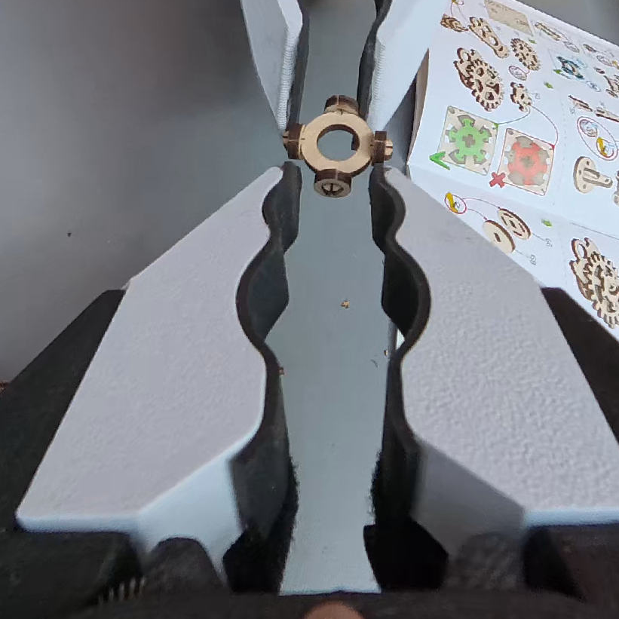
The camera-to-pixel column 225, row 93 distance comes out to 0.23 m.
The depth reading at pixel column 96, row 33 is 0.22 m.
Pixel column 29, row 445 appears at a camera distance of 0.08 m.
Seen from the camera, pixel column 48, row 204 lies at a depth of 0.19 m.
